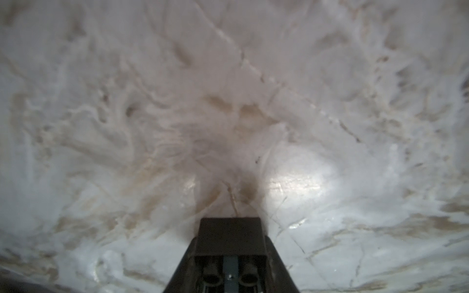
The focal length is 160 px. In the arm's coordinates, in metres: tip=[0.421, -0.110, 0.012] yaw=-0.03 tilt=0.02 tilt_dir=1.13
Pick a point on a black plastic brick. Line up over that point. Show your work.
Black plastic brick: at (229, 235)
Where the gripper would land: (231, 243)
Error right in the picture ~ -0.001 m
Error up in the picture ~ 0.019 m
Picture right, in the arm's axes = (cos(yaw), sin(yaw)) = (cos(-0.03), sin(-0.03)) = (1.000, -0.030)
Picture up, in the arm's axes = (-sin(yaw), cos(yaw)) = (0.030, 1.000)
Move = error right * picture right + error up * picture up = -0.001 * (1.000, -0.030) + 0.019 * (0.030, 1.000) = (0.000, 0.019) m
Target = tip + move = (0.421, -0.110) + (0.000, 0.019) = (0.421, -0.091) m
Length of the move = sqrt(0.000**2 + 0.019**2) = 0.019 m
Lined up to begin with (within 0.02 m)? 0.019 < 0.02, so yes
